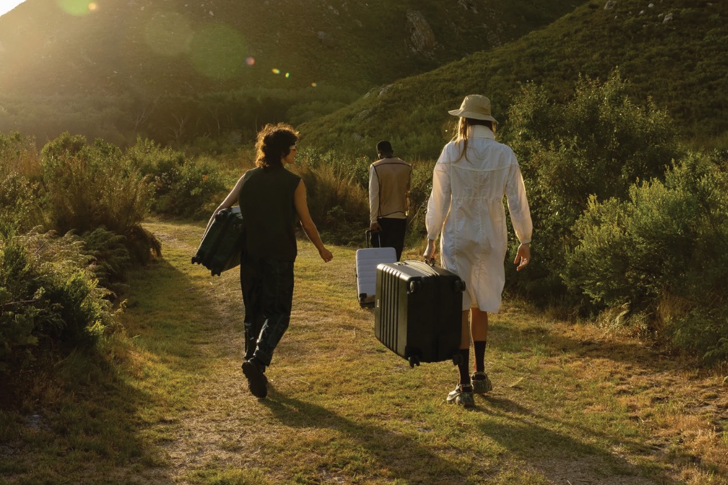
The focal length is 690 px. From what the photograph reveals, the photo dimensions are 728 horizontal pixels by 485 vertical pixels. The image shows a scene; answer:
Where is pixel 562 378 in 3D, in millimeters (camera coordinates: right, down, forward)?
(1782, 1219, 6199)

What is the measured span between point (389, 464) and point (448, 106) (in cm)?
3079

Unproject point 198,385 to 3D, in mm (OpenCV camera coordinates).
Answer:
(-1407, 1215, 5882)

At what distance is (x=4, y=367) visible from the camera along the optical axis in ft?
15.0

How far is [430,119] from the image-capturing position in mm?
33067

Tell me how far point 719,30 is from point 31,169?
3233 cm

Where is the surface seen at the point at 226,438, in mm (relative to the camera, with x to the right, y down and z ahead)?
(-929, 1324, 4671)

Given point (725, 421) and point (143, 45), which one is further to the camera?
point (143, 45)

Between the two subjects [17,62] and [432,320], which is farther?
[17,62]

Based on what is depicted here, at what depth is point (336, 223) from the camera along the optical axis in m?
16.2

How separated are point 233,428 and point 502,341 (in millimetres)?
3701

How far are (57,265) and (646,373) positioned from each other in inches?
209

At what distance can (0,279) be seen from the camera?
5.15 metres

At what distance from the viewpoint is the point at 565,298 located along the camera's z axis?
9001mm

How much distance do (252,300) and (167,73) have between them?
5513 cm

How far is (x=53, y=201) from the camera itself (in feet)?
34.8

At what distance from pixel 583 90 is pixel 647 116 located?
107 cm

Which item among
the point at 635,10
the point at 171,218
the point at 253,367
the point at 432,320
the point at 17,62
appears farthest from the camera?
the point at 17,62

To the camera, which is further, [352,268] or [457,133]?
[352,268]

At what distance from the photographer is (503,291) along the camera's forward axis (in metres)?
9.98

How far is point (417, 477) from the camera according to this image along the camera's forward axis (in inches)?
158

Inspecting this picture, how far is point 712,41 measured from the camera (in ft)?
107

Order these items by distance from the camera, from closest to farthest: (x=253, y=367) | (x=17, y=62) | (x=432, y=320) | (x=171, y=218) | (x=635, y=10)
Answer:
(x=432, y=320)
(x=253, y=367)
(x=171, y=218)
(x=635, y=10)
(x=17, y=62)
